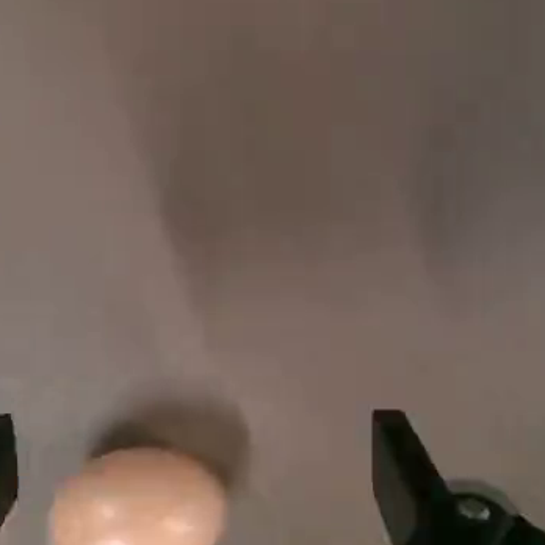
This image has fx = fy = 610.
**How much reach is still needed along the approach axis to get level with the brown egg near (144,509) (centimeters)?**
3.0

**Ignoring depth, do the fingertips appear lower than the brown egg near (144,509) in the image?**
no

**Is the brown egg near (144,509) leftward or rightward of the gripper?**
left

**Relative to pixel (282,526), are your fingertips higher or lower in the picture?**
higher

